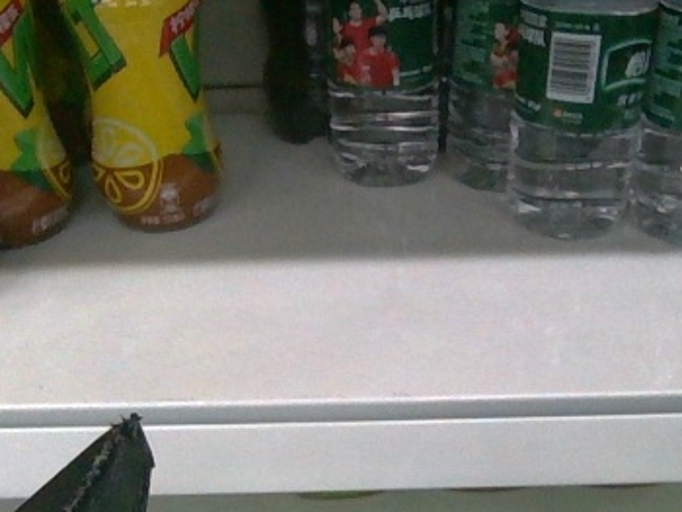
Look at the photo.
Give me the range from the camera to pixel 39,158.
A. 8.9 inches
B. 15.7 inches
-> B.
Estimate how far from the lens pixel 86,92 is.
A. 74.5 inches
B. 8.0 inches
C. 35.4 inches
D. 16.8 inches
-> D.
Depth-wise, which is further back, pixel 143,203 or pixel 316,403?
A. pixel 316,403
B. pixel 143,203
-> B.
